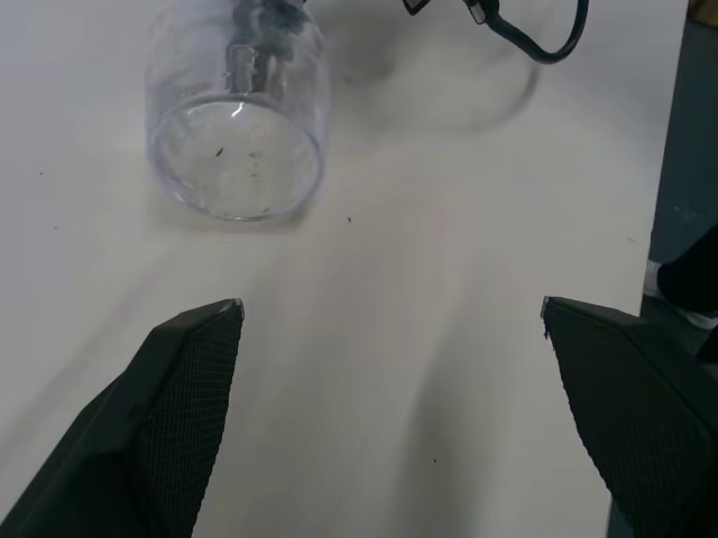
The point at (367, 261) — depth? 17.6 cm
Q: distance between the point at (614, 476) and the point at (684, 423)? 2.0 cm
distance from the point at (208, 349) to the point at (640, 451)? 7.4 cm
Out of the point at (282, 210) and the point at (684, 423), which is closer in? the point at (684, 423)
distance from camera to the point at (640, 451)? 6.8 cm
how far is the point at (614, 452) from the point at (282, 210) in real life 14.4 cm
